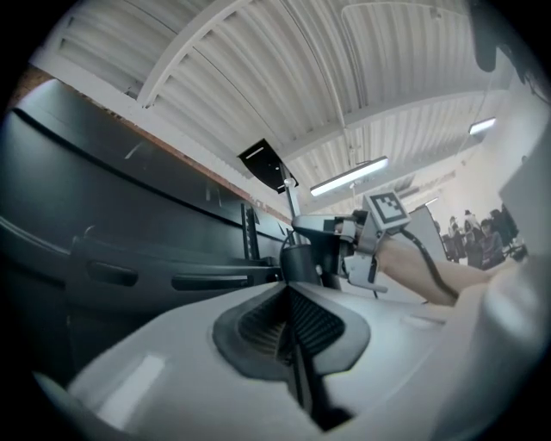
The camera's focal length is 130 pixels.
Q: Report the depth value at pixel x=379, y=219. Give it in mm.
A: 157
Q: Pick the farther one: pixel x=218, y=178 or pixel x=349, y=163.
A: pixel x=349, y=163
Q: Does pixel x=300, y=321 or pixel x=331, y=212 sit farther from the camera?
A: pixel x=331, y=212
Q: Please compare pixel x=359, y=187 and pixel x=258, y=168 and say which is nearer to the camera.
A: pixel x=258, y=168
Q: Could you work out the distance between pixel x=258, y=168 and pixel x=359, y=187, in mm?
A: 2649
